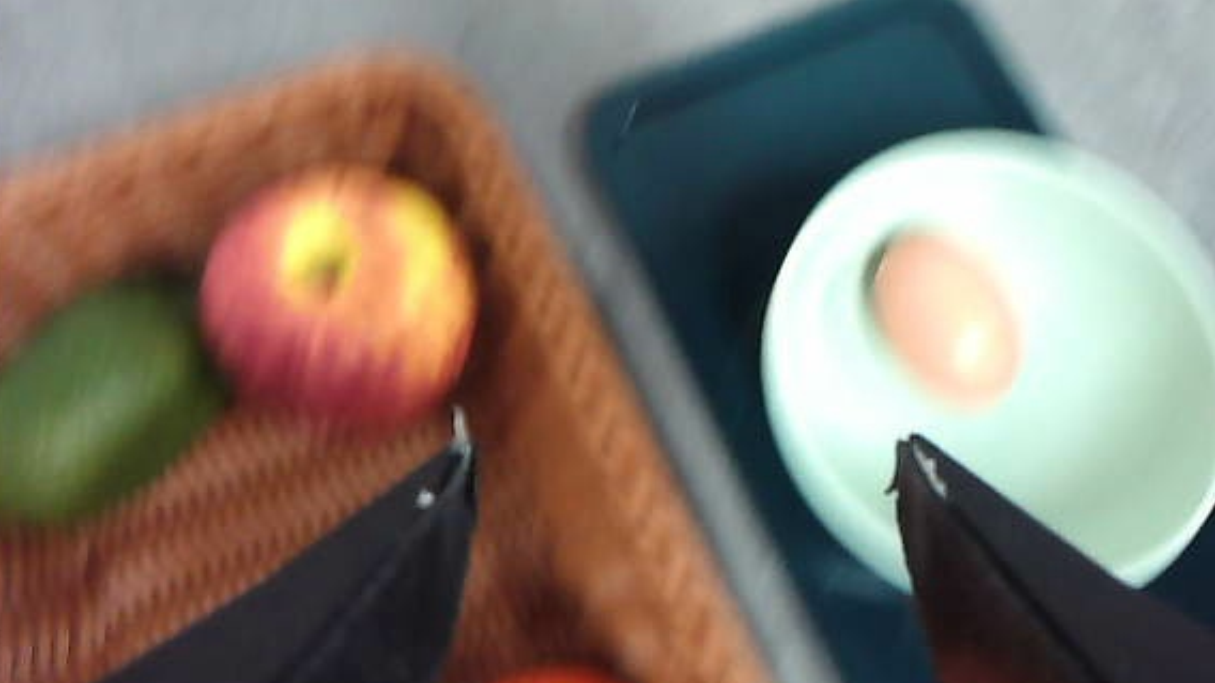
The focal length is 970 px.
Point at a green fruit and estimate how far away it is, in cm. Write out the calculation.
Position in the image: (90, 395)
Opposite edges: (42, 324), (146, 481)
Size in the image = √((146 − 42)² + (481 − 324)²) = 188 px
Actual size ≈ 5.3 cm
Distance = focal length × actual size ÷ size in the image = 970 × 5.3 ÷ 188 = 27.3 cm
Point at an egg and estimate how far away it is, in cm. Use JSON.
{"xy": [944, 317], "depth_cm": 33.0}
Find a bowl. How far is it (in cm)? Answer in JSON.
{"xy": [1117, 386], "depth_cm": 31.7}
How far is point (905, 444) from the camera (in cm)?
12.6
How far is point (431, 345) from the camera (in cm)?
27.0
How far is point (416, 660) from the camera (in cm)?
10.3
